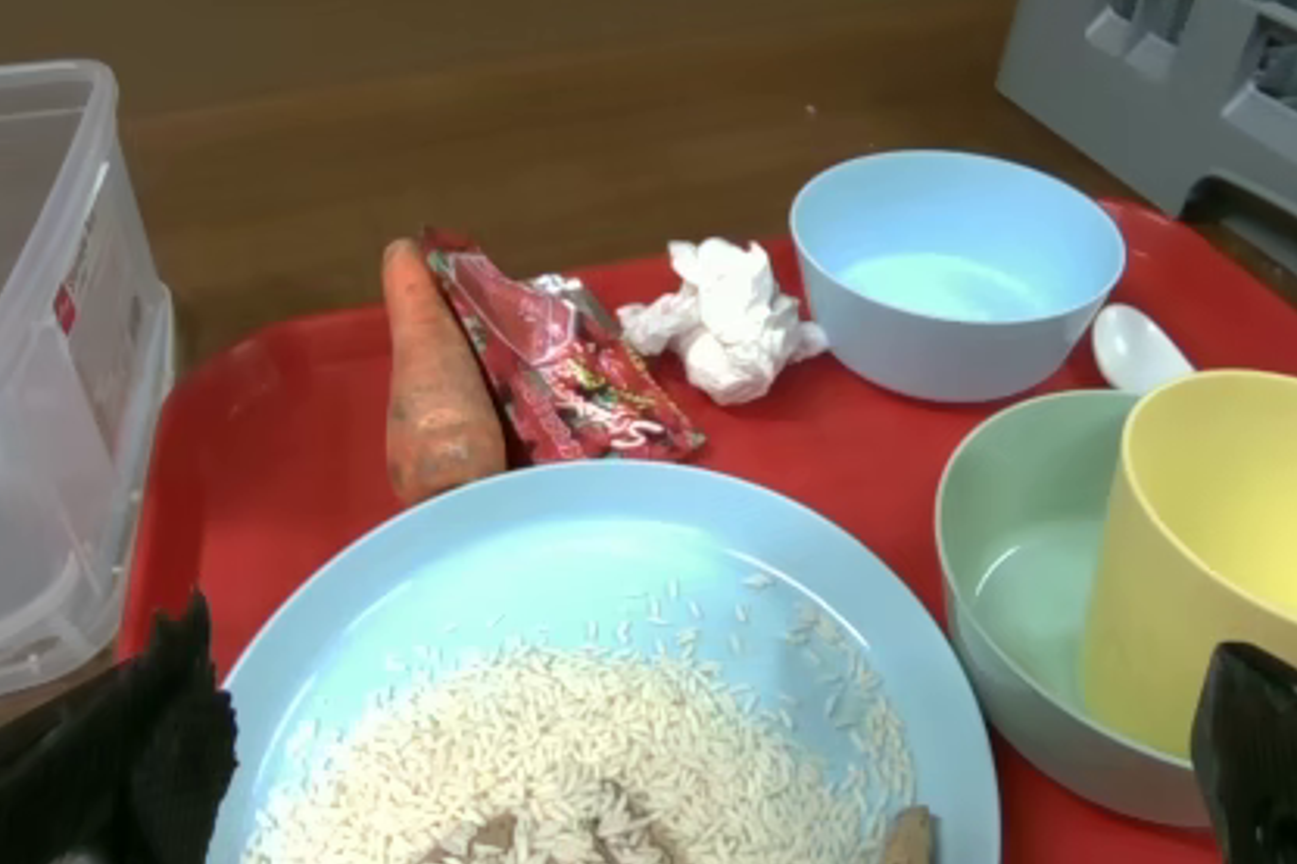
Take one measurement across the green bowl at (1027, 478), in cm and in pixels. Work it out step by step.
Physical size ≈ 10.5 cm
Opposite edges: (1024, 402), (1089, 799)
Apparent size = √((1089 - 1024)² + (799 - 402)²) = 402 px
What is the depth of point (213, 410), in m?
0.351
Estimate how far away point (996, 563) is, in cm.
29.9
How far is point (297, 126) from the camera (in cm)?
54.2
